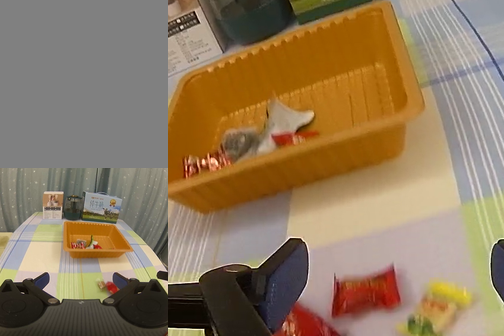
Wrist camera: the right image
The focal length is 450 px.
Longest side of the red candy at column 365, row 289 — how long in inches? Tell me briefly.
Probably 1.8in.
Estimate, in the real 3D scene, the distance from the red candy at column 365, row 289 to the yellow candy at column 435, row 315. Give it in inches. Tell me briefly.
2.0in
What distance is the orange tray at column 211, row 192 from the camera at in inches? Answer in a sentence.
The camera is 14.9in from the orange tray at column 211, row 192.
